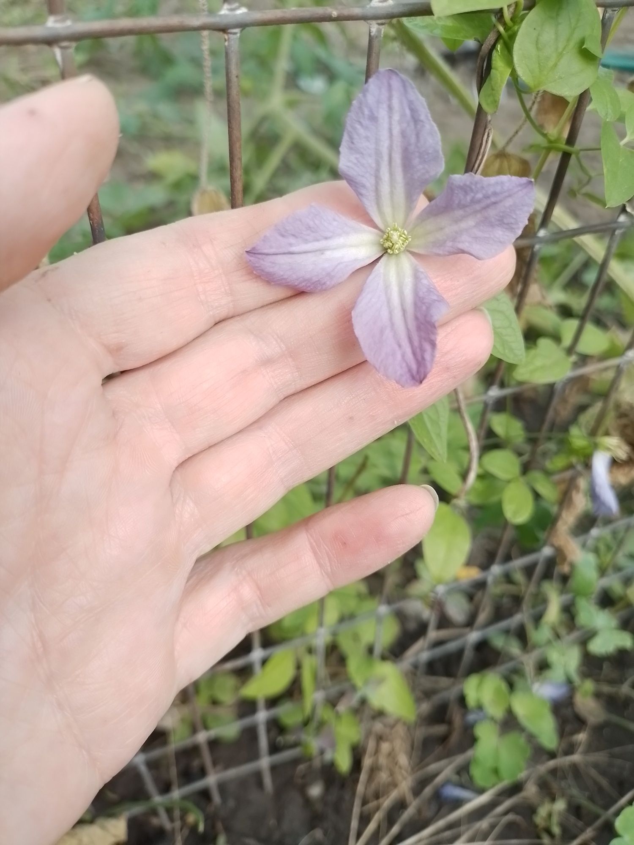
> Quick one: depth of the clematis flower @ (399, 231)? Tell me briefly.
The depth is 0.223 m.
> How far is point (73, 125) from me, looking through this camera? Tell me briefly.
Maybe 0.185 m.
> Judging by depth only, is the pale purple petal @ (389, 148) nearer to the viewer than point (323, 562)?
yes
> Estimate depth: point (156, 669). Tell me briefly.
The camera is 0.243 m from point (156, 669).
